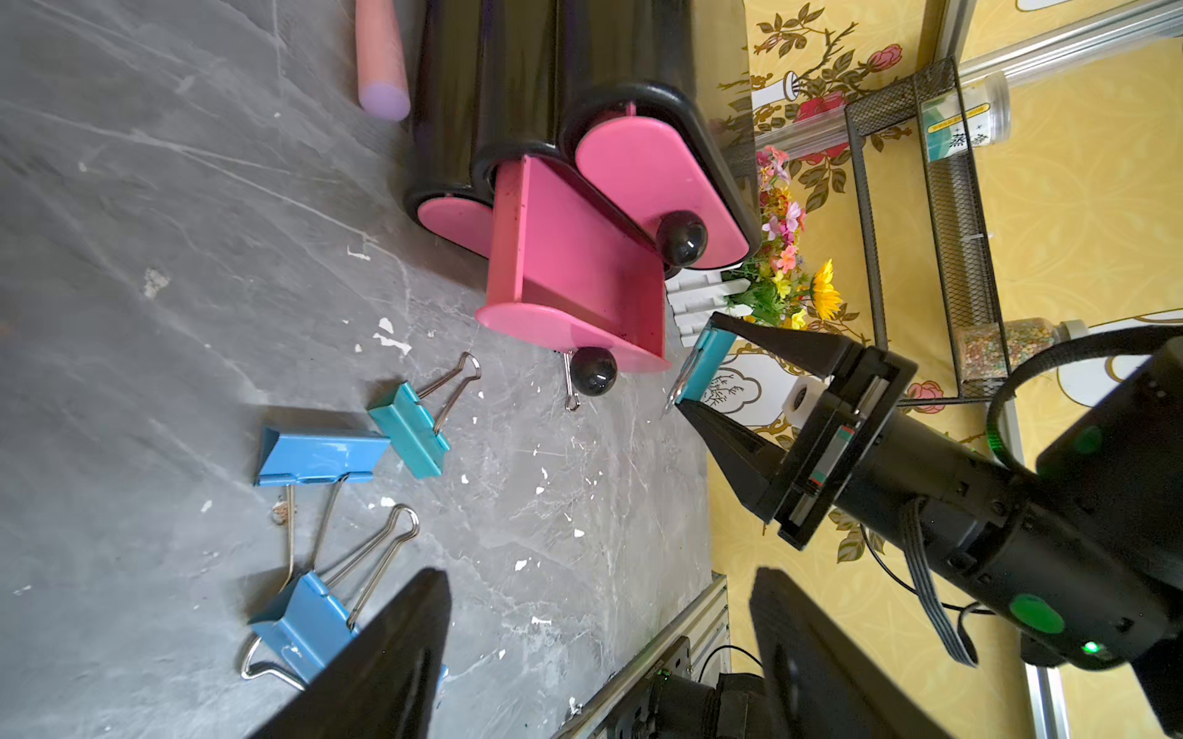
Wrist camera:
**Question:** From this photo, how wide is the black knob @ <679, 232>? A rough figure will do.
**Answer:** about 1 inch

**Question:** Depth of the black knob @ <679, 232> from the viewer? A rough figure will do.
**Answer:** about 9 inches

